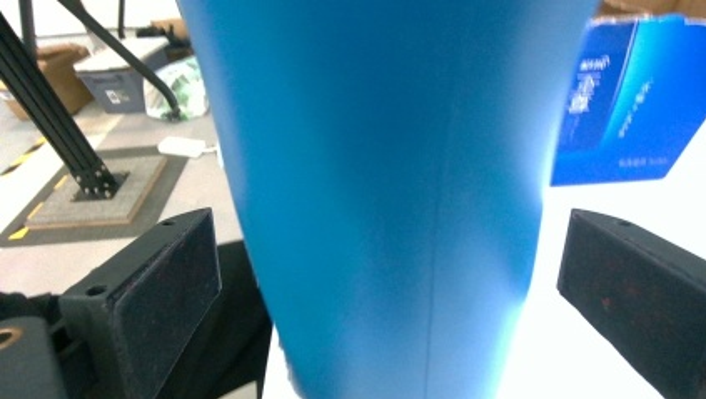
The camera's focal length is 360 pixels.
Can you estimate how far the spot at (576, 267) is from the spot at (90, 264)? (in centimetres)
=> About 153.8 cm, straight-line.
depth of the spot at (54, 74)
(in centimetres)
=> The spot at (54, 74) sits about 205.4 cm away.
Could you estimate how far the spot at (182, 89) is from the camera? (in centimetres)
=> Its depth is about 198.8 cm.
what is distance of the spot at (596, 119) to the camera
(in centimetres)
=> The spot at (596, 119) sits about 31.9 cm away.
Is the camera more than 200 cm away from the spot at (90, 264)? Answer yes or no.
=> No.
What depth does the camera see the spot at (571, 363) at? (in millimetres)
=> It's roughly 243 mm from the lens.
